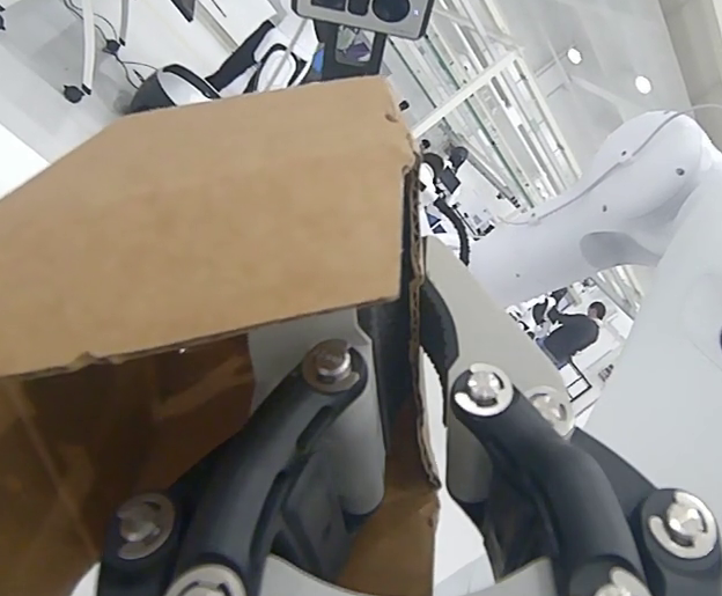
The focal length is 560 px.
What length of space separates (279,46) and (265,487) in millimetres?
2857

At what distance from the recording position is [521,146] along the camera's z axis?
5.967 metres

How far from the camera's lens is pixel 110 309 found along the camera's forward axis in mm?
83

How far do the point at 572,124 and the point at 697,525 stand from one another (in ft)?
21.924

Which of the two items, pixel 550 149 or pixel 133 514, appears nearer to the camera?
pixel 133 514

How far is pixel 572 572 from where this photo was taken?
2.57 inches

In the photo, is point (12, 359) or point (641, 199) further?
point (641, 199)

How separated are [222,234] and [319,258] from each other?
0.019 meters

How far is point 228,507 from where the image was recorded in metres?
0.076

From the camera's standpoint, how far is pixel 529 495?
79 mm

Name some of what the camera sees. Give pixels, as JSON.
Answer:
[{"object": "carton", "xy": [123, 229]}]

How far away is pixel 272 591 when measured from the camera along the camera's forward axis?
2.70 inches

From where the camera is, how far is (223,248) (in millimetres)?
89

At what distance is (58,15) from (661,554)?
11.299ft

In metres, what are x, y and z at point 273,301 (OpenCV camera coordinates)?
(-0.012, 0.000, 0.078)

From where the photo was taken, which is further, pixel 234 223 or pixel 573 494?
pixel 234 223

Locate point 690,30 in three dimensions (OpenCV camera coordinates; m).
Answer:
(2.933, -2.380, 4.459)

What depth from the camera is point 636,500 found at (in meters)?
0.077
